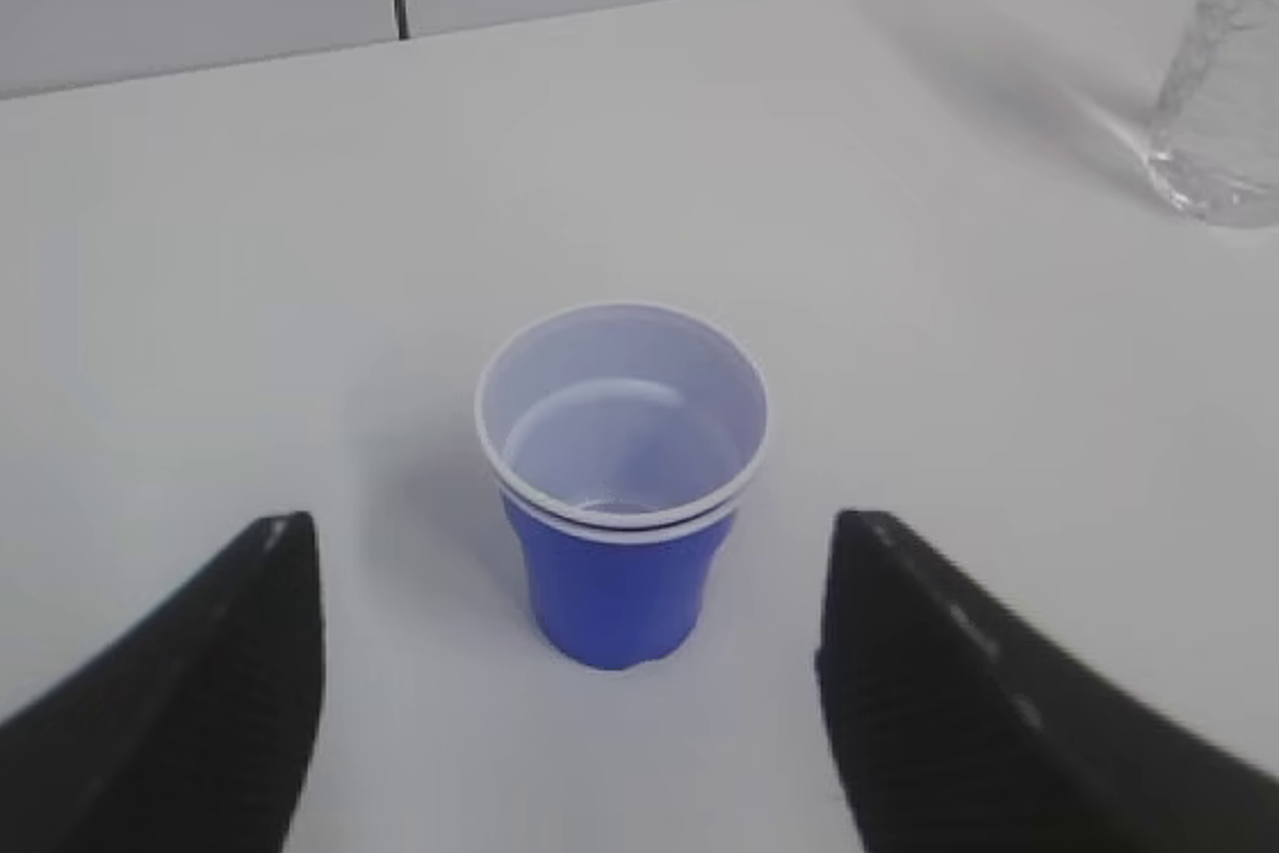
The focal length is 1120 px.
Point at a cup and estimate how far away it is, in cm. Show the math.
Position in the image: (618, 475)
Edges: (589, 306), (689, 634)
Size in the image = √((689 − 589)² + (634 − 306)²) = 343 px
True size ≈ 9.3 cm
Distance from the camera = focal length × true size ÷ size in the image = 1120 × 9.3 ÷ 343 = 30.4 cm
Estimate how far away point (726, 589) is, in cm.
33.0
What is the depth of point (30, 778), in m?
0.071
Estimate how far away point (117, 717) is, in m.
0.079
